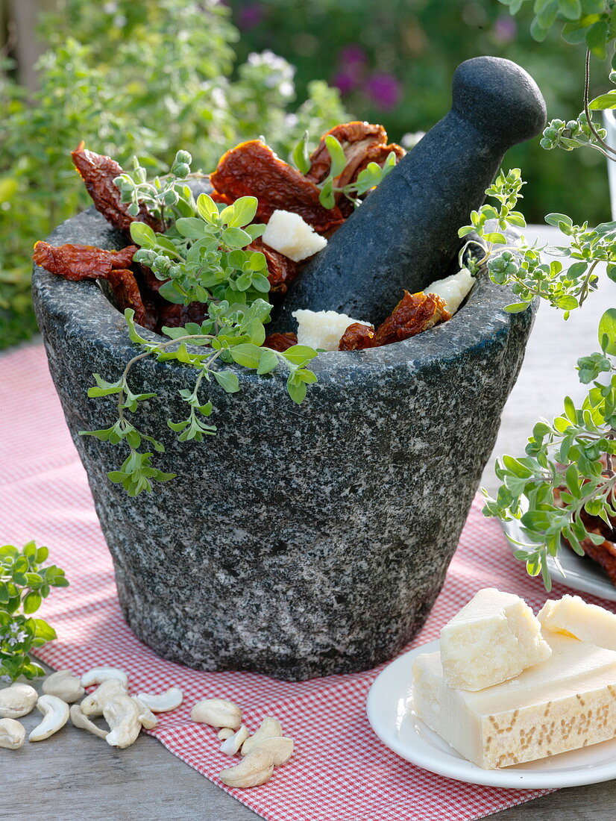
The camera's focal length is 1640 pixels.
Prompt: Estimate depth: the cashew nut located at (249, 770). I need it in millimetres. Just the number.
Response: 668

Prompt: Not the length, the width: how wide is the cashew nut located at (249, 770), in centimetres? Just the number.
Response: 1.3

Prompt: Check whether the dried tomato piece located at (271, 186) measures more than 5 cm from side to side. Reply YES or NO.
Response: NO.

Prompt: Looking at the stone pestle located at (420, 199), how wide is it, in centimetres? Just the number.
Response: 4.4

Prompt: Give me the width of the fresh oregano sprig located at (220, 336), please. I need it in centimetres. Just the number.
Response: 7.9

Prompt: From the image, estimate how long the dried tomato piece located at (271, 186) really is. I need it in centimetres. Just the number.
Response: 6.4

